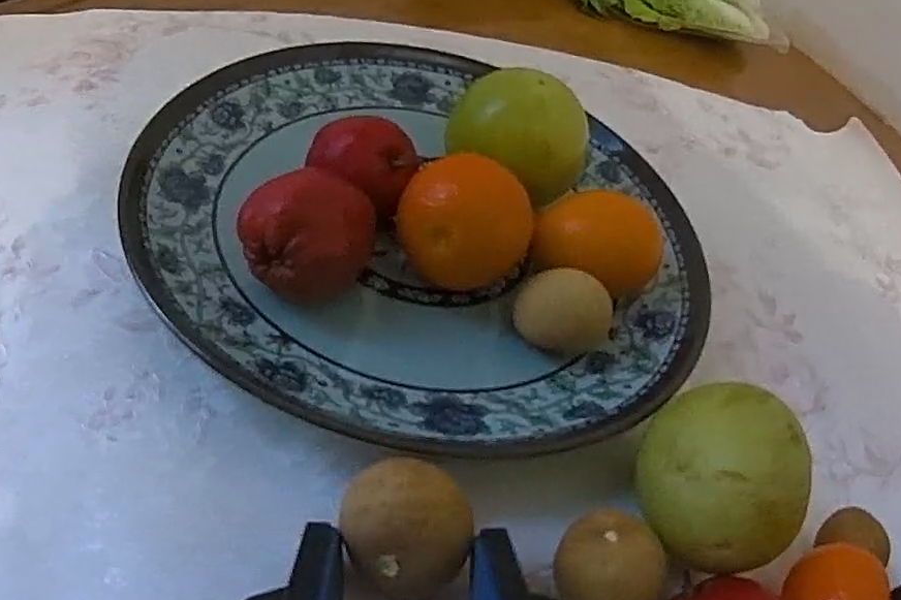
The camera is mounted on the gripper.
Measured across, the small brown round fruit located at (405, 517) comes to 3 centimeters.
Of the green fruit located at (721, 480) and the blue-patterned plate, the more distant from the viewpoint is the blue-patterned plate.
Straight-line distance, the orange located at (463, 210) to the green fruit located at (721, 480): 9 centimeters.
